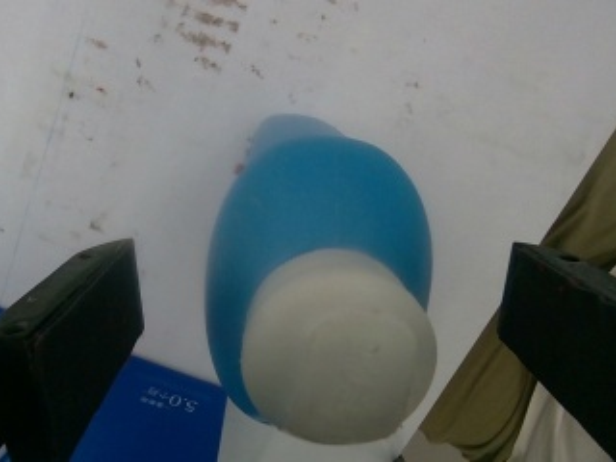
What distance separates the spot at pixel column 360, row 382 from the spot at pixel column 179, row 312?
A. 10.5 centimetres
B. 22.3 centimetres
B
Which is nearer to the camera, would you say: the spot at pixel column 122, row 68 or the spot at pixel column 343, row 380?
A. the spot at pixel column 122, row 68
B. the spot at pixel column 343, row 380
B
Say the depth of the spot at pixel column 322, row 310.
A. 13.1 centimetres
B. 2.9 centimetres
C. 1.4 centimetres
D. 6.1 centimetres
D
